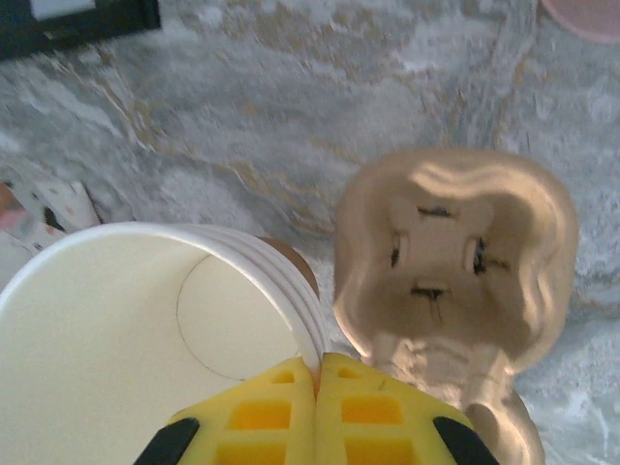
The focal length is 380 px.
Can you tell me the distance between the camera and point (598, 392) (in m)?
0.226

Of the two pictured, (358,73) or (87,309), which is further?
(358,73)

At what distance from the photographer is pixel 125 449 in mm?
122

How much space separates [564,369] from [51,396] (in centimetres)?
26.1

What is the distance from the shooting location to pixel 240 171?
0.253 meters

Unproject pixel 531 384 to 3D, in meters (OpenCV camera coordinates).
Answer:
(0.137, 0.094, 0.233)

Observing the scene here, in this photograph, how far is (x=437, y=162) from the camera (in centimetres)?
16.9

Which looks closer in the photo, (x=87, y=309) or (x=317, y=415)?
(x=317, y=415)

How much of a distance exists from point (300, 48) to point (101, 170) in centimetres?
16.6

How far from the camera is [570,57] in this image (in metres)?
0.208

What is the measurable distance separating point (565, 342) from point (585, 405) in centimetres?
4.1

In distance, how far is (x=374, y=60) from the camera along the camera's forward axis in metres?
0.228

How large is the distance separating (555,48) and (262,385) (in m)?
0.239

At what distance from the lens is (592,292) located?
22.0cm

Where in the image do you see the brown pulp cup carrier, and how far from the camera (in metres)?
(455,261), 0.214 metres

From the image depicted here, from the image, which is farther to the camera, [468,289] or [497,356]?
[468,289]

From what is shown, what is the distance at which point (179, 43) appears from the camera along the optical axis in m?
0.250

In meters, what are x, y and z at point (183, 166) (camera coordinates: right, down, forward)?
(-0.088, -0.046, 0.260)
